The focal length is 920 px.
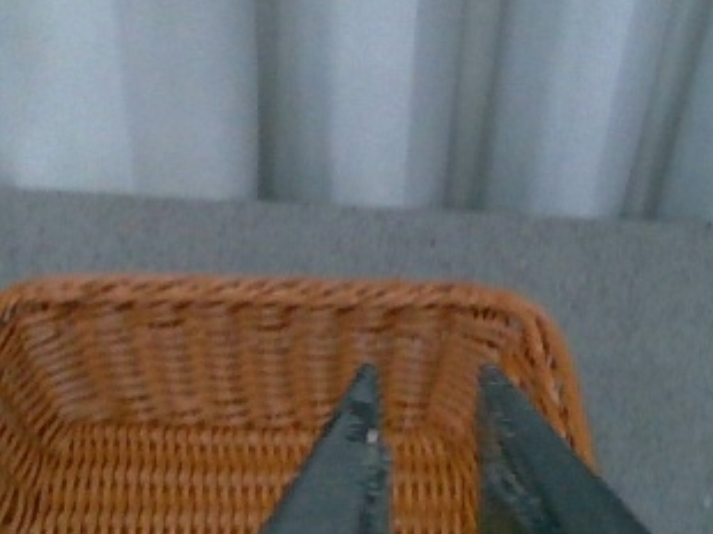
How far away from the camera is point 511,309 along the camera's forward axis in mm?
379

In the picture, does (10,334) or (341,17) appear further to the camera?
(341,17)

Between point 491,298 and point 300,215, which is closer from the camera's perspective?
point 491,298

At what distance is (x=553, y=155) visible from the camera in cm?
55.6

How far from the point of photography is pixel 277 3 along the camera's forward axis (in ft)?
1.660

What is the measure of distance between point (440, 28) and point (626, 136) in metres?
0.134

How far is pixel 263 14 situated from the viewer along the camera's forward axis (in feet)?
1.665

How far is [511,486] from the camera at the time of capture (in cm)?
8.0

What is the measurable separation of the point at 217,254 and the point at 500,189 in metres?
0.189

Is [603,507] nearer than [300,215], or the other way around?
[603,507]

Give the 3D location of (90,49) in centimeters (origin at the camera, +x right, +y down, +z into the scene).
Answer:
(-14.8, -12.2, 49.9)

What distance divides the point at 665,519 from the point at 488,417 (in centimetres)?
33.4

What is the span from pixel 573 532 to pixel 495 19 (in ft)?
1.600

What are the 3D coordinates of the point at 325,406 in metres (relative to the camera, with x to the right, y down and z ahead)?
(-0.014, 0.059, 0.403)

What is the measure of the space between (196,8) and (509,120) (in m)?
0.203

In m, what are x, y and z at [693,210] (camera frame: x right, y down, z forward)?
(0.216, -0.037, 0.592)

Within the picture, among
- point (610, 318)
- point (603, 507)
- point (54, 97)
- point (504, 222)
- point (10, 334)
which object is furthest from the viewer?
point (504, 222)

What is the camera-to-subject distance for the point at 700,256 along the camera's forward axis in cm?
53.8

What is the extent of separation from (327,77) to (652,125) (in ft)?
0.664

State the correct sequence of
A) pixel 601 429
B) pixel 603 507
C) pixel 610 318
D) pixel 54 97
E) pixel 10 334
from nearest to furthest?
pixel 603 507
pixel 10 334
pixel 601 429
pixel 610 318
pixel 54 97

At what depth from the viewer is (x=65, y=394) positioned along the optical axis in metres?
0.396

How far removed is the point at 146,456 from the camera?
388 millimetres

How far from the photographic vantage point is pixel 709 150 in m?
0.566
